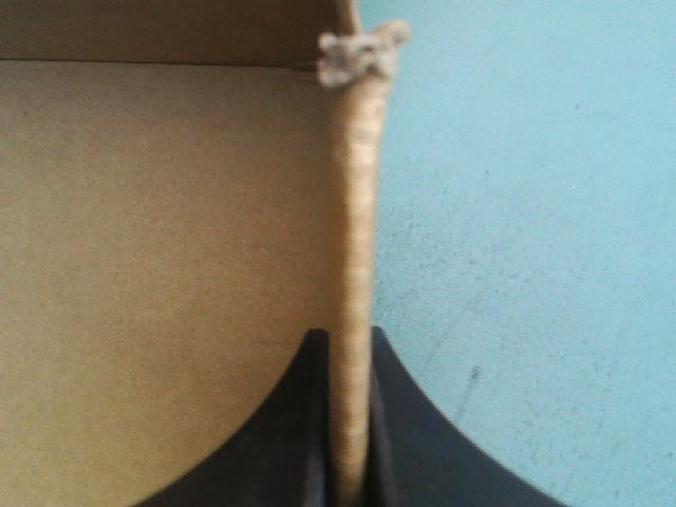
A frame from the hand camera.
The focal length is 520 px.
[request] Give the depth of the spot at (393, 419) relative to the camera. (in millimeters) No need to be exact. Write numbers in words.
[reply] Eighty-one millimetres
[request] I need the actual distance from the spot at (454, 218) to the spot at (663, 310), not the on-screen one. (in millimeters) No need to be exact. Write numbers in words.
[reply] One hundred fifty-five millimetres
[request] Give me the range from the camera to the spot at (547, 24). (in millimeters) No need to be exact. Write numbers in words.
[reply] Four hundred sixteen millimetres
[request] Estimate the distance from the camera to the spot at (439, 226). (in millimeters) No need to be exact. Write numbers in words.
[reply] Three hundred eighty-two millimetres
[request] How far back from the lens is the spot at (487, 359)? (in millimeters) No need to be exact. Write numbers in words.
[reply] Three hundred sixty millimetres
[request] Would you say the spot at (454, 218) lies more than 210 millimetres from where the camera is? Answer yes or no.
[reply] Yes
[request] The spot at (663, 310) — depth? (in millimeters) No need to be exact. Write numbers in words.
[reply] Three hundred sixty-five millimetres
